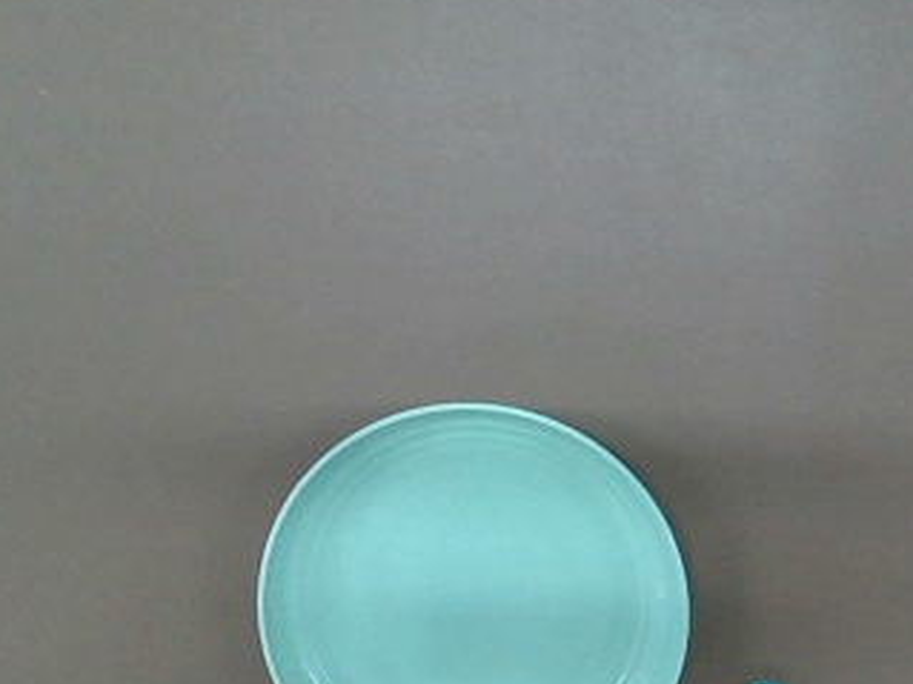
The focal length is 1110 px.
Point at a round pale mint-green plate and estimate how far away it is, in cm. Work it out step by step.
Position in the image: (470, 579)
Endpoints: (259, 609), (688, 609)
Apparent size = 688 − 259 = 429 px
True size ≈ 19.7 cm
Depth = focal length × true size ÷ apparent size = 1110 × 19.7 ÷ 429 = 51.0 cm
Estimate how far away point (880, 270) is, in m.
0.495
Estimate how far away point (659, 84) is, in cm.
48.6
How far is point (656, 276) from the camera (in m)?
0.501
